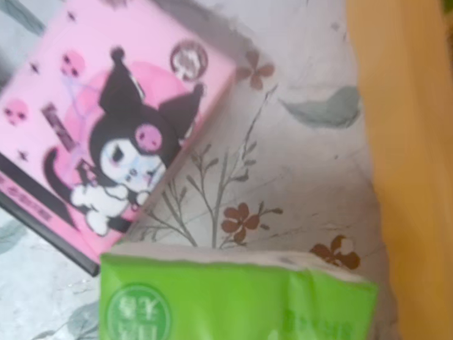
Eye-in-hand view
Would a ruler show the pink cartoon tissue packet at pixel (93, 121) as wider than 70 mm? no
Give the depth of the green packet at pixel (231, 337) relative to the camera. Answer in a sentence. I'd say 69 mm.
